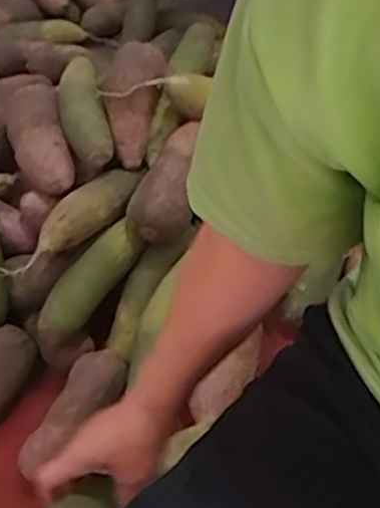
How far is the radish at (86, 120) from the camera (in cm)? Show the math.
Endpoints: (71, 59), (98, 170)
Physical size ≈ 14.2 cm
Size in pixels = √((98 − 71)² + (170 − 59)²) = 114 px
Focal length ≈ 690 px
Distance = focal length × physical size / size in pixels = 690 × 14.2 / 114 = 85.9 cm
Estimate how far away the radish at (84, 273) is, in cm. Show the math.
Endpoints: (131, 228), (40, 339)
Physical size ≈ 16.8 cm
Size in pixels = √((131 − 40)² + (339 − 228)²) = 144 px
Distance = focal length × physical size / size in pixels = 690 × 16.8 / 144 = 80.5 cm
